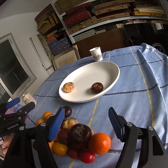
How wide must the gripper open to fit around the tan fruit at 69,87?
Approx. 0.05 m.

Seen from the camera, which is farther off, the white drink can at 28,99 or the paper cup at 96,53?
The paper cup.

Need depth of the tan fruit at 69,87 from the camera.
Approx. 0.31 m.

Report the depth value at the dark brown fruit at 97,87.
Approx. 0.24 m.

